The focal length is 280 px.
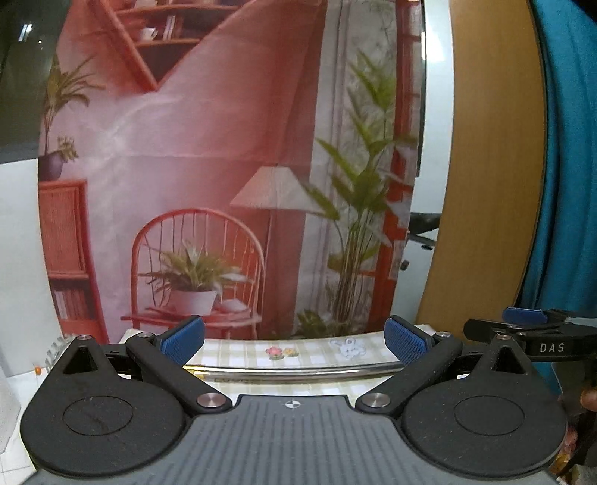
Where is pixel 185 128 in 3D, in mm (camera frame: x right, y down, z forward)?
(-291, -332, 661)

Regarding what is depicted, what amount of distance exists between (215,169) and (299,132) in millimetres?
258

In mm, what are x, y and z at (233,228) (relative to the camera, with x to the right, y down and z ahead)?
(-171, -65, 781)

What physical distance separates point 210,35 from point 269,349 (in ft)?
2.88

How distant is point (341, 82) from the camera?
0.73 meters

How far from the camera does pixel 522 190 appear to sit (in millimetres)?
588

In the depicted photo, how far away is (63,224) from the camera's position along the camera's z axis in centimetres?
61.8

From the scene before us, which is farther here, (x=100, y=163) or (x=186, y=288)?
(x=186, y=288)

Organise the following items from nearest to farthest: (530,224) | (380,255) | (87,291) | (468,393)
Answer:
(468,393)
(530,224)
(87,291)
(380,255)

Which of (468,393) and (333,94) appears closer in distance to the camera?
(468,393)

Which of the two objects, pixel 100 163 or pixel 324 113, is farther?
pixel 324 113

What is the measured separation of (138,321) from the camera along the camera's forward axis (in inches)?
30.71

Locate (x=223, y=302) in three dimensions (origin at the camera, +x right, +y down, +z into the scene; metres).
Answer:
(-0.218, 0.157, 0.842)

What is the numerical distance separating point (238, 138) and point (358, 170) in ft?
1.24

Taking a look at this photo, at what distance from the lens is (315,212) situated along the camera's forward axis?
2.729ft

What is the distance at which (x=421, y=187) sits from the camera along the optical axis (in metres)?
1.34

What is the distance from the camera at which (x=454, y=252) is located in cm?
76.0

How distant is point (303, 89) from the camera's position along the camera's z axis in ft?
2.33

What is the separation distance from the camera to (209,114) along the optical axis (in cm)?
66.7

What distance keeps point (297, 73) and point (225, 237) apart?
1.725 ft

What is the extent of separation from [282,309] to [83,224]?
2.266ft

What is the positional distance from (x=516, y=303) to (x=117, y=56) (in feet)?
4.58

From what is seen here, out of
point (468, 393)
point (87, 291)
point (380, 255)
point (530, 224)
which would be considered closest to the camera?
point (468, 393)
